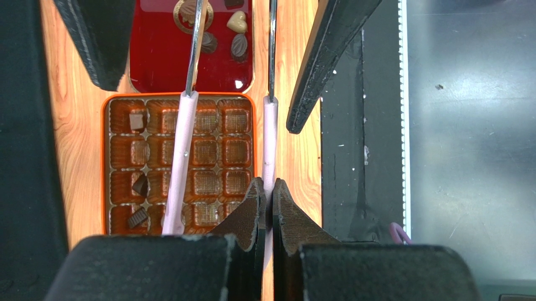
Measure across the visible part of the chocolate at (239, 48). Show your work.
Real span ≈ 3.7 cm
Opposite edges: (239, 34), (239, 62)
Apparent span = 62 − 34 = 28 px
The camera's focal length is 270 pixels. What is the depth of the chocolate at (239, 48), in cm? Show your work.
Distance = focal length × real span ÷ apparent span = 270 × 3.7 ÷ 28 = 35.7 cm
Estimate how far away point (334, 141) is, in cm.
38.9
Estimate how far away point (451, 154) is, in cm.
39.4
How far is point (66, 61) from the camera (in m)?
0.371
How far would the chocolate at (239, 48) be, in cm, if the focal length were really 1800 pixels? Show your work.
Distance = focal length × real span ÷ apparent span = 1800 × 3.7 ÷ 28 = 237.9 cm
